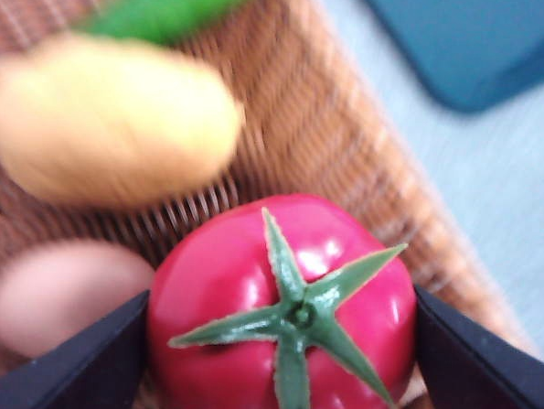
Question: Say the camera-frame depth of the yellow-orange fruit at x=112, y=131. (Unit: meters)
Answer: 0.151 m from the camera.

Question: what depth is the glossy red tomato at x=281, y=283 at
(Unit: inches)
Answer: 4.3 in.

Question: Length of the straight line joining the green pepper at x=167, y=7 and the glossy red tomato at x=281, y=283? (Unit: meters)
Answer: Straight line: 0.140 m.

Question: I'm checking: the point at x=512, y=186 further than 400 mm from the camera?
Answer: nope

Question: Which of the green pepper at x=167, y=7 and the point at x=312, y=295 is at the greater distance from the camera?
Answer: That would be the green pepper at x=167, y=7.

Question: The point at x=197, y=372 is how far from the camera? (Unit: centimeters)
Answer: About 10.8 cm from the camera.

